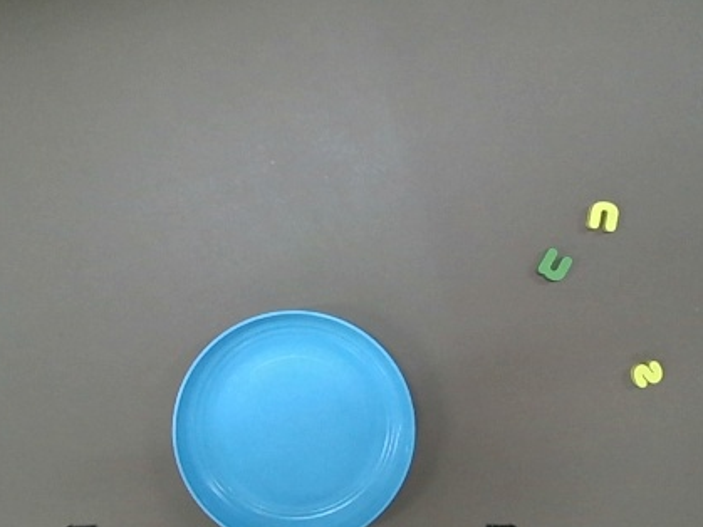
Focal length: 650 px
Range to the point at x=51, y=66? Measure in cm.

approx. 54.2 centimetres

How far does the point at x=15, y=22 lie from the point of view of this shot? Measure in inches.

approx. 21.3 inches

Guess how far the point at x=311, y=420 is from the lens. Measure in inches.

approx. 21.4 inches

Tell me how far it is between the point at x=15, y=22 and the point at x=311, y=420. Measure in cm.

approx. 41.4 centimetres

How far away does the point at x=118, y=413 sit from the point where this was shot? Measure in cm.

approx. 54.2 centimetres

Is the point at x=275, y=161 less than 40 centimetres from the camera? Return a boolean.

false

